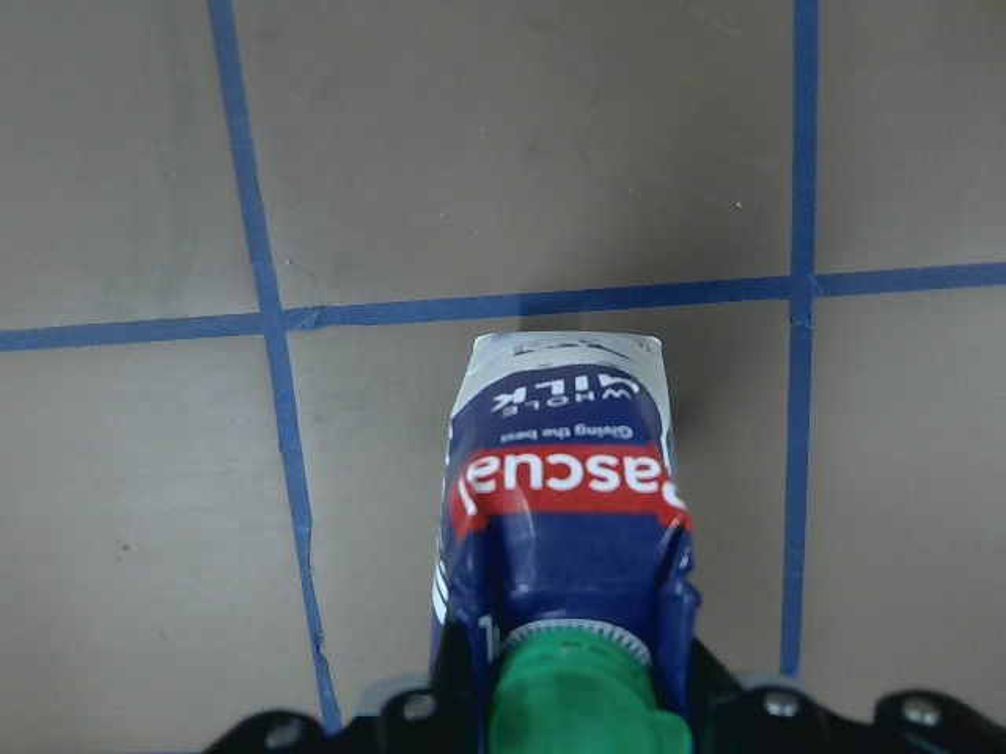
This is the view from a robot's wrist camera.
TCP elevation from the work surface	0.181 m
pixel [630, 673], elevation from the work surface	0.211 m
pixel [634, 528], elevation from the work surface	0.193 m
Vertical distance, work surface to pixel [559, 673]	0.214 m
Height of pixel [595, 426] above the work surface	0.169 m
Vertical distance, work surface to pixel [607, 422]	0.167 m
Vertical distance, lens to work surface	0.321 m
